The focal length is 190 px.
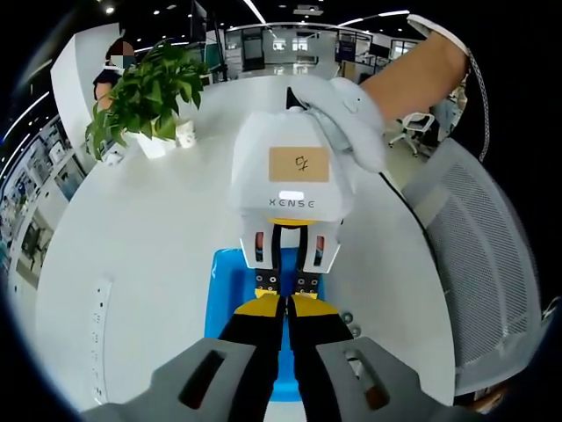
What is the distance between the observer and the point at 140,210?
0.318 metres

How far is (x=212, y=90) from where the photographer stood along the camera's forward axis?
1000 millimetres

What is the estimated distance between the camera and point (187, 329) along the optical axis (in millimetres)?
184

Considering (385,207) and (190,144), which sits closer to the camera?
(385,207)

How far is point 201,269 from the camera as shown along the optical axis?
0.242 m

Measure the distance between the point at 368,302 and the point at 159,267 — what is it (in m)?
0.314

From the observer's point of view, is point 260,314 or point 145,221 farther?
point 145,221

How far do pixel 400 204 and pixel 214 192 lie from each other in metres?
0.363

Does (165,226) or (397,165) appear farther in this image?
(397,165)

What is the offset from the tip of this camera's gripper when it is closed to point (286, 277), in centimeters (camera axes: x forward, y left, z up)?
(11.5, 0.1, -2.5)

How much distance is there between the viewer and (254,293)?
218mm

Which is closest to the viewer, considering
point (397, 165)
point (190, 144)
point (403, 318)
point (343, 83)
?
point (343, 83)

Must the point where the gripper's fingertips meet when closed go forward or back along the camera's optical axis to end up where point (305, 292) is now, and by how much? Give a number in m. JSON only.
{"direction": "forward", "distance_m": 0.040}

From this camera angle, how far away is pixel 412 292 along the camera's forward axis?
0.672 feet

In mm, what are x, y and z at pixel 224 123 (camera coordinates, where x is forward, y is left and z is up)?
(562, 207, 307)

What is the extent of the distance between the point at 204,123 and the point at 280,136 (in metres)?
0.652

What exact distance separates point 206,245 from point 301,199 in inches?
9.26

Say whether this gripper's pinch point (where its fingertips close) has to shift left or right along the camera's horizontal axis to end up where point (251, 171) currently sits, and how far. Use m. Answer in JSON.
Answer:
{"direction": "left", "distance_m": 0.018}

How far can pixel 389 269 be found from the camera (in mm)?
233

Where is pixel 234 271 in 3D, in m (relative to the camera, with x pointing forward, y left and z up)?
(0.232, 0.066, -0.077)

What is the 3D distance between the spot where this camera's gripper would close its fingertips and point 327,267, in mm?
51

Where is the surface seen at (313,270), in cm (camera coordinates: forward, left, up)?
(15.4, -2.5, -5.0)

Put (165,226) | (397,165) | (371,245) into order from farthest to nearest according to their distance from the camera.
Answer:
(397,165), (165,226), (371,245)

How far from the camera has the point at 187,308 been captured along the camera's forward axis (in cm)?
20.3

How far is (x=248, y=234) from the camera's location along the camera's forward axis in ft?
0.504

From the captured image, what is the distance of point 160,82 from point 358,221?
1.623 ft

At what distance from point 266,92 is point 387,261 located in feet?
3.086
